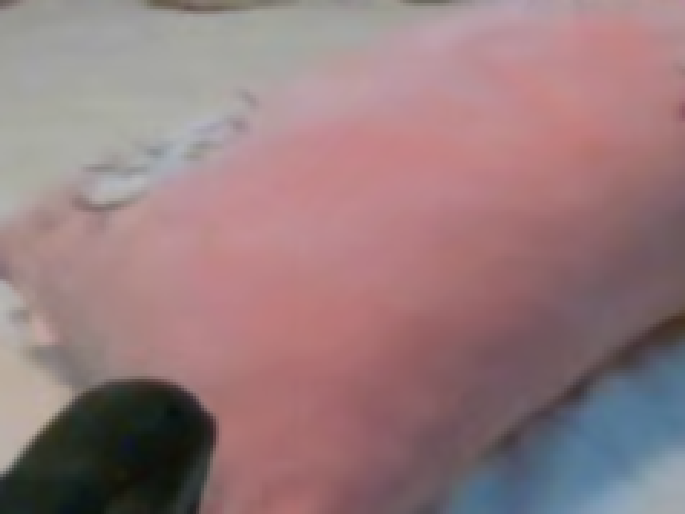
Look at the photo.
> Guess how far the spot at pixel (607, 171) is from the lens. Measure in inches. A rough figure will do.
13
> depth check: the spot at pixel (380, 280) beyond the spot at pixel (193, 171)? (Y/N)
N
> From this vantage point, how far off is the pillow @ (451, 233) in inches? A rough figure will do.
12
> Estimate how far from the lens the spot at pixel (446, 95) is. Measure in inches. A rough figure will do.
14
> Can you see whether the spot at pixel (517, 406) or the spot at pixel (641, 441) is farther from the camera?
spot at pixel (641, 441)
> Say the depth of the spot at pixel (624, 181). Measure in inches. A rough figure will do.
13
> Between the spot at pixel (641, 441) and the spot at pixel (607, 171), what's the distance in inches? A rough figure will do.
5
